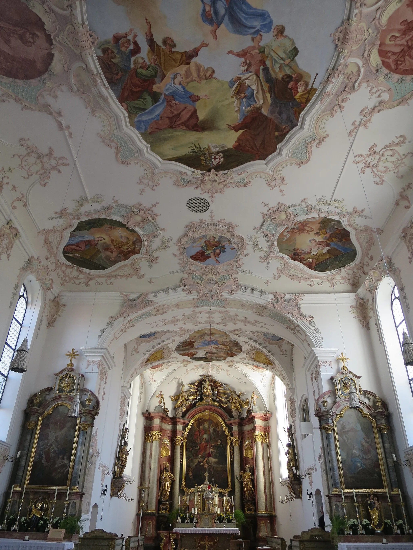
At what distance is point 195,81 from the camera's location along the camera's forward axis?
8547mm

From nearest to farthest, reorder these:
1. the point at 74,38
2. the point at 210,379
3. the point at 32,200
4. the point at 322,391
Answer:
the point at 74,38 → the point at 32,200 → the point at 322,391 → the point at 210,379

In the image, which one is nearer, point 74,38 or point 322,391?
point 74,38

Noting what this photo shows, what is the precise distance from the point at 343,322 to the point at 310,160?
6205 millimetres

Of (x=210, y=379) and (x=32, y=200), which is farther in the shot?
(x=210, y=379)

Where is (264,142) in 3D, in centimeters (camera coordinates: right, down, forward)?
(136, -311, 978)

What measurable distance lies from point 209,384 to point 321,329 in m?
11.8

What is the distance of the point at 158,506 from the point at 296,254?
53.1 ft

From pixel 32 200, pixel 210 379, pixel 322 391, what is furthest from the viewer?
pixel 210 379

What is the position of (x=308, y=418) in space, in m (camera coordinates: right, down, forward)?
(3.69, 5.24, 15.25)

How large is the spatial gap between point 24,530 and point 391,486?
9.45 meters

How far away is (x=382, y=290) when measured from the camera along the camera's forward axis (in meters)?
13.0

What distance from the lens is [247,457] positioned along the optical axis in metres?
23.2

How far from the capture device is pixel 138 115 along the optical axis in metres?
9.11

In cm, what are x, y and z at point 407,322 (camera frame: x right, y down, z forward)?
(506, 121, 1055)

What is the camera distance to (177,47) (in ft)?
26.2

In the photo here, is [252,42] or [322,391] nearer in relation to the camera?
[252,42]

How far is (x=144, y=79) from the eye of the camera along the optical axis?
27.6 ft

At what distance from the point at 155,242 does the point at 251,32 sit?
6445mm

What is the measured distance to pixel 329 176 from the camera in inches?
414

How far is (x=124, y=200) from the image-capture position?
1122 centimetres

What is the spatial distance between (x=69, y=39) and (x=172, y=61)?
6.32 feet

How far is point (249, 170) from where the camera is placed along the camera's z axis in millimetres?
10477
